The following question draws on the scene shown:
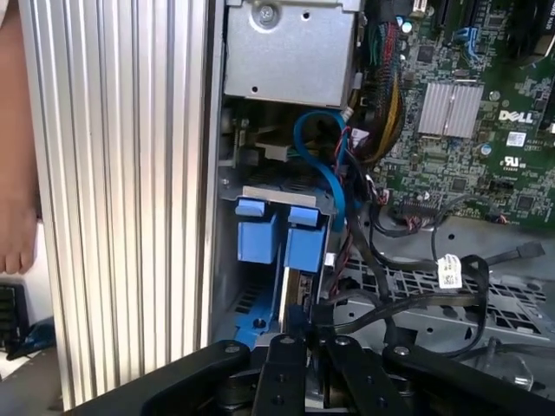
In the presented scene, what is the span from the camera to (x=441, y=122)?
287 millimetres

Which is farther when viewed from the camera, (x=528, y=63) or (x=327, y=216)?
(x=528, y=63)

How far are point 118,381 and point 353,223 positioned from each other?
457 millimetres

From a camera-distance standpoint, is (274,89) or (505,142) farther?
(505,142)

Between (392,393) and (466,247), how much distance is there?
297 mm

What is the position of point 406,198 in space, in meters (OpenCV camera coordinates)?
(0.120, -0.012, 0.319)

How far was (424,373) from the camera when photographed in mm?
94

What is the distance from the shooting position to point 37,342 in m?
0.61

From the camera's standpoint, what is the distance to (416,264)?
0.34 metres

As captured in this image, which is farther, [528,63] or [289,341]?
[528,63]

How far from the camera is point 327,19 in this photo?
0.16 m

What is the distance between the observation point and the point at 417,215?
1.043ft

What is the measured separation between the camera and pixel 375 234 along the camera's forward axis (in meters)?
0.35

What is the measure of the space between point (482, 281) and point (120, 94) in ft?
1.30

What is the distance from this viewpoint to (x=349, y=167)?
25.7 centimetres

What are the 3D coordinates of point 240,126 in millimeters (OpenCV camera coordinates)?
(-23, -53, 212)

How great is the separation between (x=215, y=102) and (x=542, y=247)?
309 mm

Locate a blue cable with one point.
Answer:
(336, 188)
